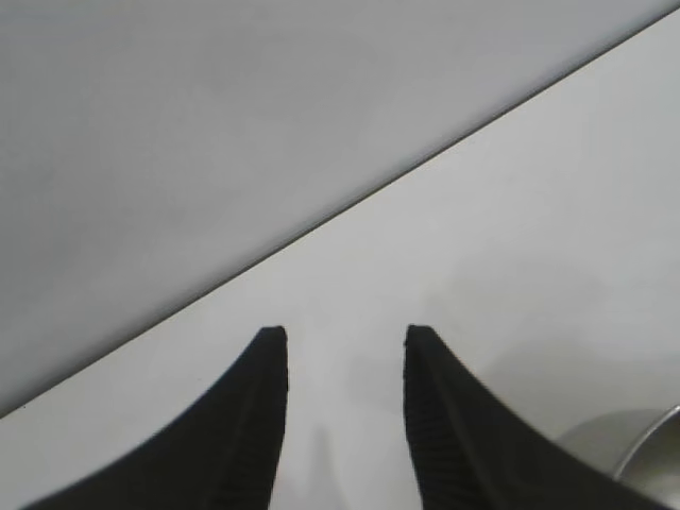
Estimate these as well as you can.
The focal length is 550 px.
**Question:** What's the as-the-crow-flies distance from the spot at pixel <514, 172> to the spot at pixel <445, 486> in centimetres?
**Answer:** 35.0 cm

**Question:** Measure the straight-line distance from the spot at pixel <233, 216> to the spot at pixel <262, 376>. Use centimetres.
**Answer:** 24.7 cm

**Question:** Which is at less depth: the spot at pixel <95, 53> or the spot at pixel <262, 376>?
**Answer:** the spot at pixel <262, 376>

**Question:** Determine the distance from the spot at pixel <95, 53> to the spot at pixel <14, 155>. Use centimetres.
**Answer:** 5.2 cm

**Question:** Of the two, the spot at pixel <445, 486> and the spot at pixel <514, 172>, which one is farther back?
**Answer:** the spot at pixel <514, 172>

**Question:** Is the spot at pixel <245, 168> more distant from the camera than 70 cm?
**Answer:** no

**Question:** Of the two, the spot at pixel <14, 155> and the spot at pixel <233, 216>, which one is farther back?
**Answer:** the spot at pixel <233, 216>

